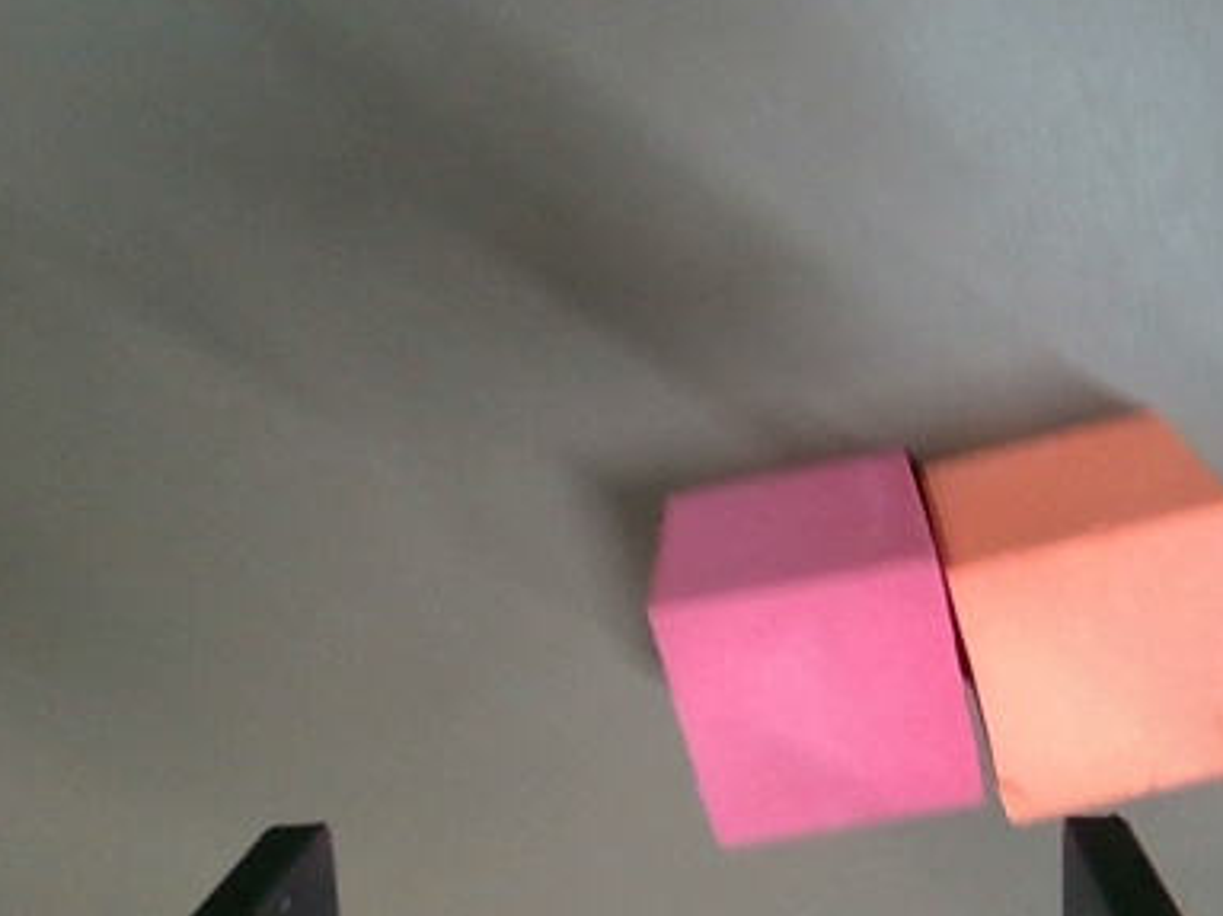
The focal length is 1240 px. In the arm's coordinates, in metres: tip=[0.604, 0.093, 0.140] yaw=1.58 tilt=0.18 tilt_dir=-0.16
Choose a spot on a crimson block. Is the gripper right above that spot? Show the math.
Crimson block: pixel (812, 649)
Spot straight below the gripper: (749, 464)
Gap right in the image: about 0.015 m
Gap up in the image: about -0.020 m
Image right, in the arm's axes = (cos(yaw), sin(yaw)) = (cos(1.58), sin(1.58)) = (-0.009, 1.000)
Image up, in the arm's axes = (-sin(yaw), cos(yaw)) = (-1.000, -0.009)
Move = gap right * image right + gap up * image up = 0.015 * (-0.009, 1.000) + (-0.020) * (-1.000, -0.009) = (0.020, 0.015) m
Goal = tip + move = (0.604, 0.093) + (0.020, 0.015) = (0.624, 0.108) m
Length of the move = sqrt(0.020^2 + 0.015^2) = 0.025 m
Lined up (within 0.02 m)? 0.025 >= 0.02, so no
